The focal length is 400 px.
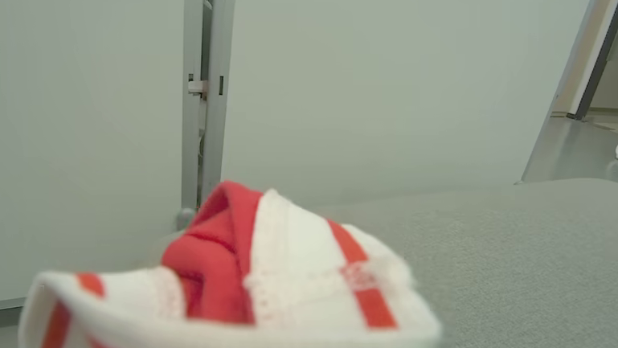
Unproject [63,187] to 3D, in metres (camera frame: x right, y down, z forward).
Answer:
(-0.426, 0.023, 0.627)

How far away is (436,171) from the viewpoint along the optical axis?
1.070 metres

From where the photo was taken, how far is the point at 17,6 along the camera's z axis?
50.7 centimetres

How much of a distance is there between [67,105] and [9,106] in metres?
0.084

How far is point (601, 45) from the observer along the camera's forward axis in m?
3.613

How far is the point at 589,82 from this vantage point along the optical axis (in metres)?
3.727

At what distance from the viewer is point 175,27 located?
635mm

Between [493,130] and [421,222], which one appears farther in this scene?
[493,130]

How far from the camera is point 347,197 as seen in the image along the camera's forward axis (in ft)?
3.129

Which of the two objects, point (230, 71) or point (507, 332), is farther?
point (230, 71)

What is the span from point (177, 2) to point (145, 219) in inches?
15.59

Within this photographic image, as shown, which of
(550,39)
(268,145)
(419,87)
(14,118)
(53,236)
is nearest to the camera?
(14,118)

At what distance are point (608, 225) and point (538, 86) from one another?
57.3 cm

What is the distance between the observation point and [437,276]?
449 mm

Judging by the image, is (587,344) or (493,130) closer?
(587,344)

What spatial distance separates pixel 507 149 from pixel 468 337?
3.048 ft

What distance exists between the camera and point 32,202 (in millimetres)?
609

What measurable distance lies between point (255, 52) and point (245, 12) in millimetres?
70

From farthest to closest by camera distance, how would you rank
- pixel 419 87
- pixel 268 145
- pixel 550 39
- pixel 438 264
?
pixel 550 39, pixel 419 87, pixel 268 145, pixel 438 264

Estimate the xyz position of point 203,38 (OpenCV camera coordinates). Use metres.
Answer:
(-0.186, -0.240, 0.683)

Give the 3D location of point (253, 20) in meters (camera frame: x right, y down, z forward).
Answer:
(-0.098, -0.270, 0.691)

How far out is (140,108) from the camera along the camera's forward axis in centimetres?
64.8

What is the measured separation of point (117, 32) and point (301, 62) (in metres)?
0.337
